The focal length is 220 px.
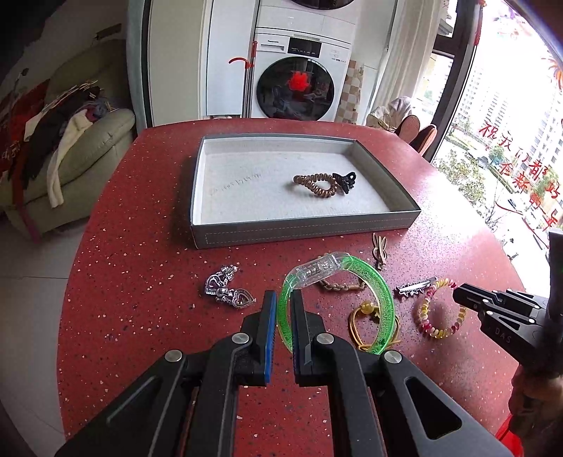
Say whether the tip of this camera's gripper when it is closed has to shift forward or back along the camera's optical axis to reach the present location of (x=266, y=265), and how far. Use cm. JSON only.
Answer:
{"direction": "forward", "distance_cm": 8.5}

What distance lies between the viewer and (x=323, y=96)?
1170mm

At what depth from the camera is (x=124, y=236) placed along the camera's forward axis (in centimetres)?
21.4

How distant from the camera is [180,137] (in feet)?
1.277

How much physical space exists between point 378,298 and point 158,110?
1.196 metres

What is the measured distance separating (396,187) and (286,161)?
18.7cm

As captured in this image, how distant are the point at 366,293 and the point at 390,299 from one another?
0.274 ft

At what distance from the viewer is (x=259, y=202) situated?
26.8 centimetres

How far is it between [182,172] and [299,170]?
0.614ft

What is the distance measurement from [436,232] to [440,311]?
0.487 ft

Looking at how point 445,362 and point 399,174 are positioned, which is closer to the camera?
point 445,362

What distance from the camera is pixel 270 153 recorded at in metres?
0.360

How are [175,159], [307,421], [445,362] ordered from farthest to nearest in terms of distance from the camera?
[175,159] → [445,362] → [307,421]

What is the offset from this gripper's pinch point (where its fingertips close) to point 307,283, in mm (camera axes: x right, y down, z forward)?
(15, -8, 3)

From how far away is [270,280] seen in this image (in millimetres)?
204

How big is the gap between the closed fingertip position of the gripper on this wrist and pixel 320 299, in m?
0.079

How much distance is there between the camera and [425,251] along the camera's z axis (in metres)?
0.260

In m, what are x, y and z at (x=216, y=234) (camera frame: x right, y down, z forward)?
(-0.065, -0.006, 0.203)

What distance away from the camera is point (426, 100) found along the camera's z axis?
1.097m

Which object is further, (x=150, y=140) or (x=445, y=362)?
(x=150, y=140)

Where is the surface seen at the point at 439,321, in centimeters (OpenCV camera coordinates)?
(18.0, 9.4, 19.1)

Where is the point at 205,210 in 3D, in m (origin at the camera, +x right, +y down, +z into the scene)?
(-0.095, -0.037, 0.250)

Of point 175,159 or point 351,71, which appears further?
point 351,71

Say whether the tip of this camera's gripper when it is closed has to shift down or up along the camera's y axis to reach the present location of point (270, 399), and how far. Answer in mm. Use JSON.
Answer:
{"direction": "down", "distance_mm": 88}

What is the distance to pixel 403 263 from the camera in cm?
24.1

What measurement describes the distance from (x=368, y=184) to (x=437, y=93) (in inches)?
61.93

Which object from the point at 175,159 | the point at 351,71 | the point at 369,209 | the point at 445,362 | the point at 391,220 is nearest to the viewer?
the point at 445,362
